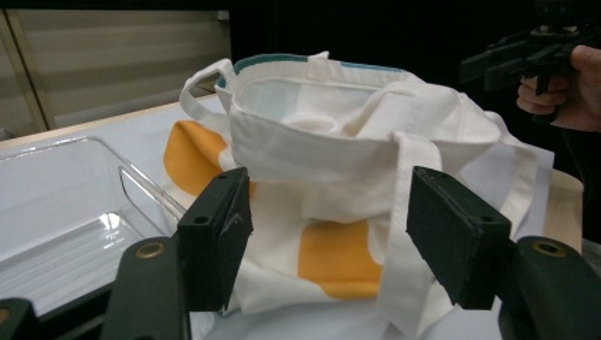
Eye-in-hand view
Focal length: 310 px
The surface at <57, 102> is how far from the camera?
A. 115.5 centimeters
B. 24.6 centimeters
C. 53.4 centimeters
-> A
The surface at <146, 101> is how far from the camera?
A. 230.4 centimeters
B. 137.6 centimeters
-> B
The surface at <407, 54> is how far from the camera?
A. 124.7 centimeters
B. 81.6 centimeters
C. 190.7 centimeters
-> B
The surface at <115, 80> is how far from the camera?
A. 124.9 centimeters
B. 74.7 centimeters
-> A
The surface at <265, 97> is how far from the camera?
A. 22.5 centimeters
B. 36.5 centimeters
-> B
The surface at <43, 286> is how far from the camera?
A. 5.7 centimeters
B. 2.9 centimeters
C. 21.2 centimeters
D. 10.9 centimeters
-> C
